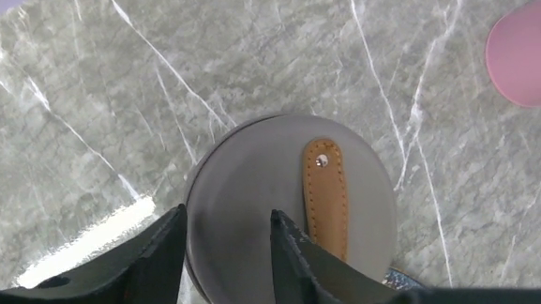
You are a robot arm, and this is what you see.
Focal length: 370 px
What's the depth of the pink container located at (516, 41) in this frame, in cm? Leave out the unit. 35.0
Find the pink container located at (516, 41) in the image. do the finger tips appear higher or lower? Lower
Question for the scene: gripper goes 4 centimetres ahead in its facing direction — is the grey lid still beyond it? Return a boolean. False
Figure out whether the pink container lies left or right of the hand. right
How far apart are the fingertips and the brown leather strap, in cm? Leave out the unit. 4.4
